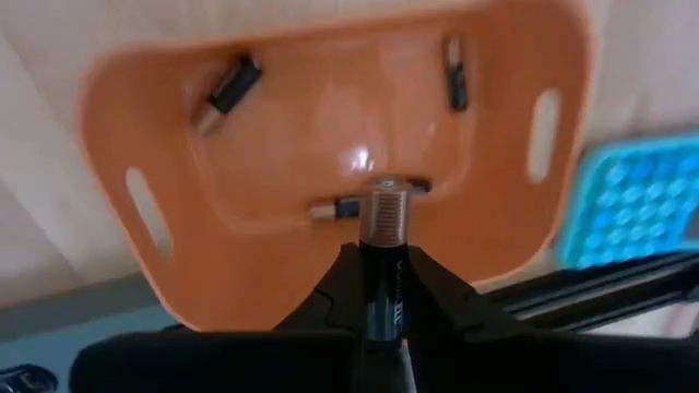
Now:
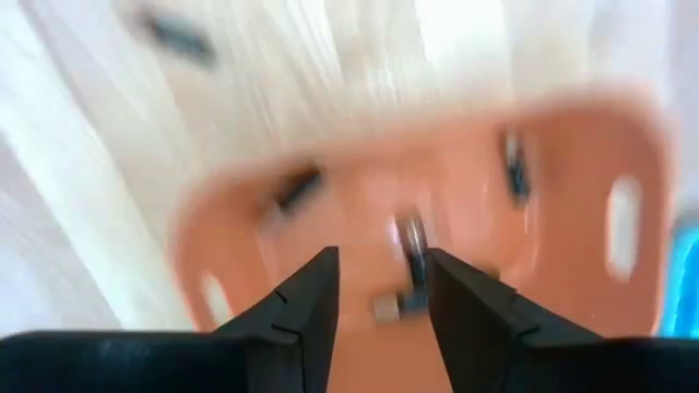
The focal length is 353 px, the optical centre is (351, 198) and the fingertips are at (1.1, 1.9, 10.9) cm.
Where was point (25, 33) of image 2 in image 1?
out of view
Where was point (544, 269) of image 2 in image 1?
[472, 182]
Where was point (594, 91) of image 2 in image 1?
out of view
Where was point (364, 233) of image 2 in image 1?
[305, 138]
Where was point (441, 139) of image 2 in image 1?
[384, 34]
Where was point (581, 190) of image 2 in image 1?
[512, 102]
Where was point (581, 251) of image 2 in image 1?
[505, 163]
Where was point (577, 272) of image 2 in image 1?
[499, 183]
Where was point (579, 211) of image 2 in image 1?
[508, 123]
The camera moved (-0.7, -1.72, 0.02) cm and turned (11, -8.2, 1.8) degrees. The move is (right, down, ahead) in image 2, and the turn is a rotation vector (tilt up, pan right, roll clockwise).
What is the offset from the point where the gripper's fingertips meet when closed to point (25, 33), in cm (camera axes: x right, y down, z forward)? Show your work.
In image 1: out of view, so can't triangulate
Estimated depth: about 17.9 cm
Right of the camera: about -16.7 cm
Down from the camera: about -8.5 cm
From the fingertips = (right, down, depth) - fingertips = (-16.7, -8.5, 17.9) - (1.1, 1.9, 10.9) = (-17.8, -10.4, 7.0) cm
Would closing now pinch that exact spot? no
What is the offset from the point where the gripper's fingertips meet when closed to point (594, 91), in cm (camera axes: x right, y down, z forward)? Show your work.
In image 1: out of view, so can't triangulate
Estimated depth: about 20.9 cm
Right of the camera: about 14.6 cm
Down from the camera: about -6.5 cm
From the fingertips = (right, down, depth) - fingertips = (14.6, -6.5, 20.9) - (1.1, 1.9, 10.9) = (13.5, -8.4, 10.0) cm
Would closing now pinch that exact spot? no
